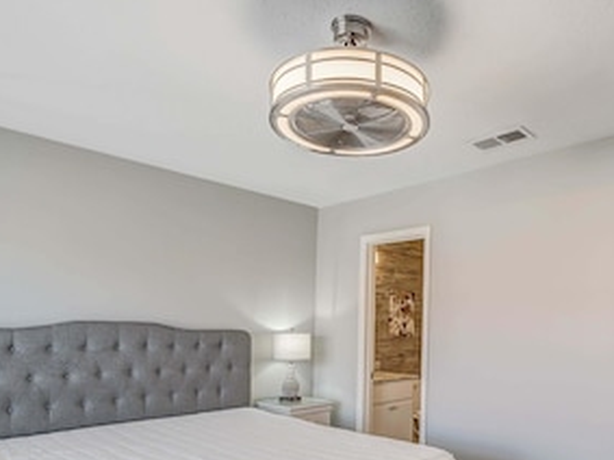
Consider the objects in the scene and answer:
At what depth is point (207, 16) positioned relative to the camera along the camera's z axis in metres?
2.07

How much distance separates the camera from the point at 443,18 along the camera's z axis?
6.18ft

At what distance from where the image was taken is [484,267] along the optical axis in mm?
3182

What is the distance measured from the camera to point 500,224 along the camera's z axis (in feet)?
10.3

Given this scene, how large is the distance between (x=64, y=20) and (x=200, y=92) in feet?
2.03

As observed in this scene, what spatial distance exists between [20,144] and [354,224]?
2.32 meters

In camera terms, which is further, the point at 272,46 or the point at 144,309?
the point at 144,309

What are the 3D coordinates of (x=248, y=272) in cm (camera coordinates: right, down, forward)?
(-43, 40, 417)

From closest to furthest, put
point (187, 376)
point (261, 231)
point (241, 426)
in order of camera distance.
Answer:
1. point (241, 426)
2. point (187, 376)
3. point (261, 231)

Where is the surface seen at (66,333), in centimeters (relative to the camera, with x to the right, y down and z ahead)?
(-144, 69, 326)

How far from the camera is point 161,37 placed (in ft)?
7.38

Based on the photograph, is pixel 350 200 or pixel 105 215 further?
pixel 350 200

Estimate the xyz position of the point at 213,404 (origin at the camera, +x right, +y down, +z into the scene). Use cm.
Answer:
(-68, 136, 367)

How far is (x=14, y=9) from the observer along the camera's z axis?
2.18 m

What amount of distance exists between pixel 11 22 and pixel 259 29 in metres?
0.94

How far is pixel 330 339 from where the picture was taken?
4328 millimetres

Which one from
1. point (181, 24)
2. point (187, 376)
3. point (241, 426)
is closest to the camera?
point (181, 24)

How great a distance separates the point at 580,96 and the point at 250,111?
168 centimetres

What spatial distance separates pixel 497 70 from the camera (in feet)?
7.14

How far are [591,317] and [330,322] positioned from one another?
2.32 metres

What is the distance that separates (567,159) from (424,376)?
179 centimetres

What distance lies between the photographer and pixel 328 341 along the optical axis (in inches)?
171

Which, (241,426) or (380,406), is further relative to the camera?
(380,406)
